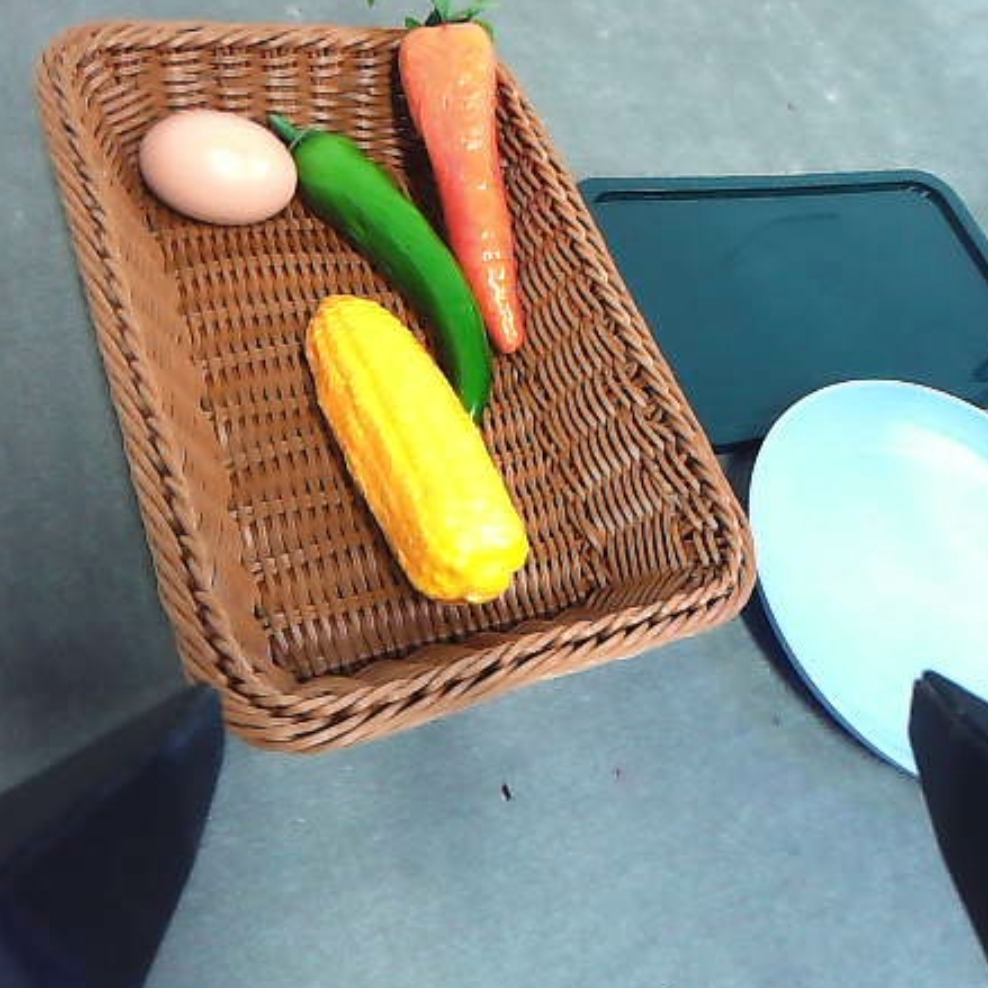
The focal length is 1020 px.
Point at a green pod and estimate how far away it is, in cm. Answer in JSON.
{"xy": [352, 190], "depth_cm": 42.5}
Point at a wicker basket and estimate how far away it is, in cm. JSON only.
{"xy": [291, 604], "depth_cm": 35.6}
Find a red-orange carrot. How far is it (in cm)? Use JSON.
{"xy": [446, 52], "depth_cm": 42.7}
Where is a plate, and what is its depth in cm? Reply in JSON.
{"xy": [926, 543], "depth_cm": 48.5}
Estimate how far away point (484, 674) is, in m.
0.308
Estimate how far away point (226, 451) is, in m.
0.376
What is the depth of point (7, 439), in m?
0.363
